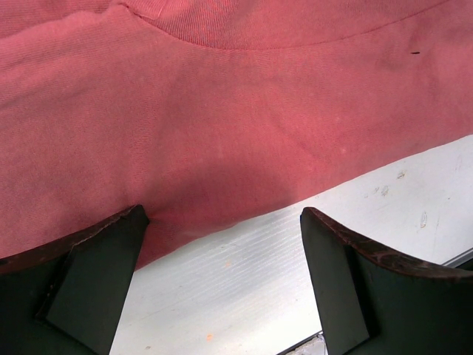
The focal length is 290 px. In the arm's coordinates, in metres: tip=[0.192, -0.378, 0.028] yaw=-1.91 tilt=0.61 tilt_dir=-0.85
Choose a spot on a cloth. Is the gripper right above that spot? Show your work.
Cloth: pixel (212, 114)
Spot straight below the gripper: (218, 210)
Error right in the picture ≈ -0.001 m
Error up in the picture ≈ 0.049 m
Picture right, in the arm's axes = (cos(yaw), sin(yaw)) = (cos(-1.91), sin(-1.91)) = (-0.333, -0.943)
Picture up, in the arm's axes = (-sin(yaw), cos(yaw)) = (0.943, -0.333)
Move = error right × picture right + error up × picture up = -0.001 × (-0.333, -0.943) + 0.049 × (0.943, -0.333) = (0.047, -0.015) m
Goal = tip + move = (0.192, -0.378) + (0.047, -0.015) = (0.239, -0.393) m
Length of the move = √(0.047² + (-0.015)²) = 0.049 m
Lined up (within 0.02 m)? 0.049 ≥ 0.02, so no
